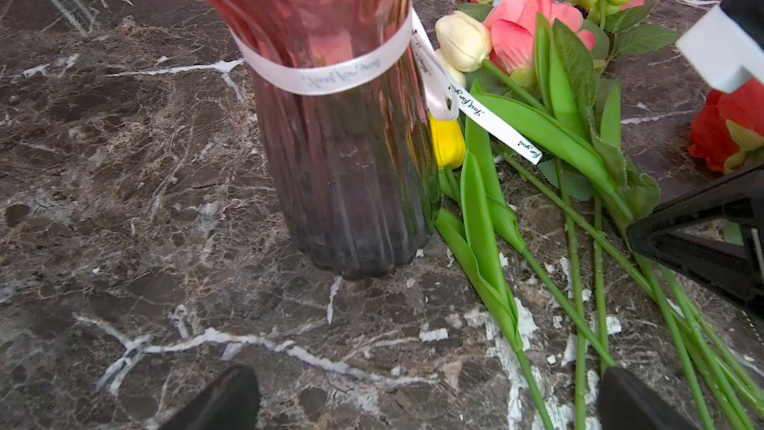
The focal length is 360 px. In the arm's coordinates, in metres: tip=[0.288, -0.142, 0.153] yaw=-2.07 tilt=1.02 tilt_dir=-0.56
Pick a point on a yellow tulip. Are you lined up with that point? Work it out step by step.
Yellow tulip: pixel (447, 136)
Spot straight below the gripper: (403, 401)
Gap right in the image ≈ 0.026 m
Gap up in the image ≈ 0.155 m
Image right, in the arm's axes = (cos(yaw), sin(yaw)) = (cos(-2.07), sin(-2.07)) = (-0.479, -0.878)
Image up, in the arm's axes = (-sin(yaw), cos(yaw)) = (0.878, -0.479)
Move = gap right · image right + gap up · image up = 0.026 · (-0.479, -0.878) + 0.155 · (0.878, -0.479) = (0.124, -0.097) m
New position = tip + move = (0.288, -0.142) + (0.124, -0.097) = (0.412, -0.239) m
Distance to move = √(0.124² + (-0.097)²) = 0.157 m
Lined up (within 0.02 m)? 0.157 ≥ 0.02, so no
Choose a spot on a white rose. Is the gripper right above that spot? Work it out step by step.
White rose: pixel (465, 40)
Spot straight below the gripper: (403, 401)
Gap right in the image ≈ 0.035 m
Gap up in the image ≈ 0.206 m
Image right, in the arm's axes = (cos(yaw), sin(yaw)) = (cos(-2.07), sin(-2.07)) = (-0.479, -0.878)
Image up, in the arm's axes = (-sin(yaw), cos(yaw)) = (0.878, -0.479)
Move = gap right · image right + gap up · image up = 0.035 · (-0.479, -0.878) + 0.206 · (0.878, -0.479) = (0.164, -0.129) m
New position = tip + move = (0.288, -0.142) + (0.164, -0.129) = (0.452, -0.271) m
Distance to move = √(0.164² + (-0.129)²) = 0.209 m
Lined up (within 0.02 m)? 0.209 ≥ 0.02, so no
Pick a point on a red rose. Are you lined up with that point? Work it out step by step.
Red rose: pixel (746, 125)
Spot straight below the gripper: (403, 401)
Gap right in the image ≈ 0.242 m
Gap up in the image ≈ 0.160 m
Image right, in the arm's axes = (cos(yaw), sin(yaw)) = (cos(-2.07), sin(-2.07)) = (-0.479, -0.878)
Image up, in the arm's axes = (-sin(yaw), cos(yaw)) = (0.878, -0.479)
Move = gap right · image right + gap up · image up = 0.242 · (-0.479, -0.878) + 0.160 · (0.878, -0.479) = (0.025, -0.289) m
New position = tip + move = (0.288, -0.142) + (0.025, -0.289) = (0.313, -0.431) m
Distance to move = √(0.025² + (-0.289)²) = 0.290 m
Lined up (within 0.02 m)? 0.290 ≥ 0.02, so no
